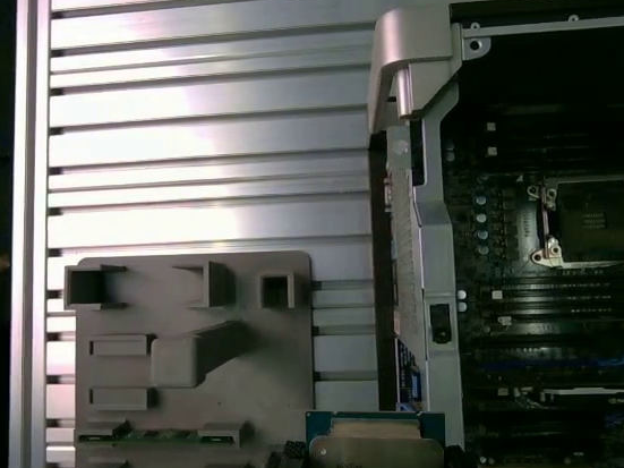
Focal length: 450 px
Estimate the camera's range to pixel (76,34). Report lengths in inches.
About 17.6 inches.
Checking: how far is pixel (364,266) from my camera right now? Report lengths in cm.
About 39.6 centimeters.
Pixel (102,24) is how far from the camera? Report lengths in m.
About 0.446 meters.
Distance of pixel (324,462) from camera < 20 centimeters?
Yes.
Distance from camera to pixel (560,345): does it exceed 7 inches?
Yes.
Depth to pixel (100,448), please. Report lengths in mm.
About 388 millimeters.
